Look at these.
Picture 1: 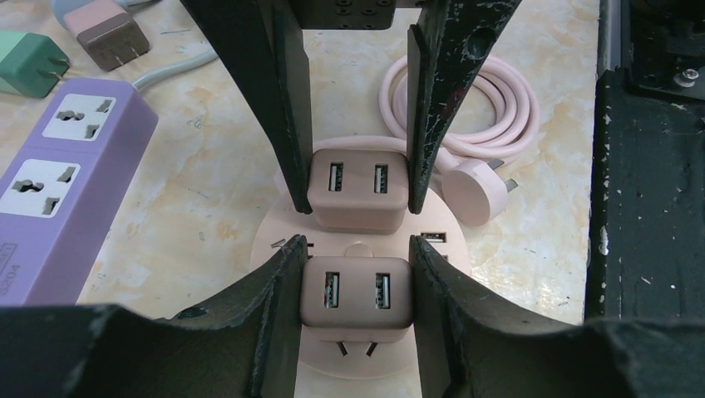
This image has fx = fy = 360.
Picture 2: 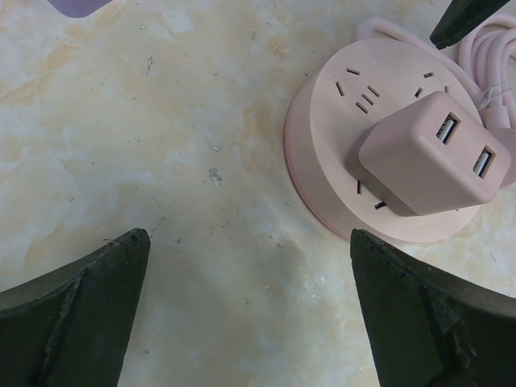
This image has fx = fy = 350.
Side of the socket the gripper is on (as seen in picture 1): right
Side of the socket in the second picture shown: right.
